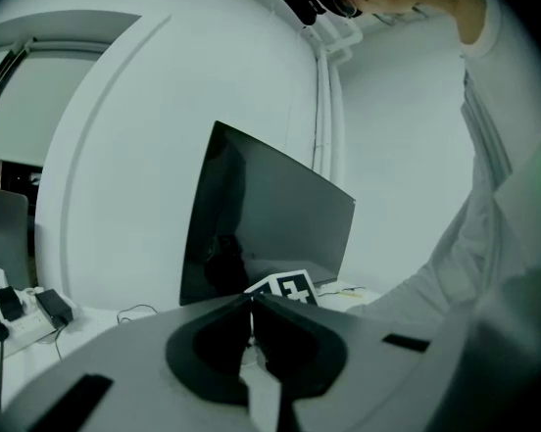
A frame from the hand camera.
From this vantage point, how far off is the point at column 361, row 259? 89.0 centimetres
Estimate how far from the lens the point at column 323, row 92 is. 86.3 centimetres
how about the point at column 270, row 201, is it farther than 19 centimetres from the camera yes
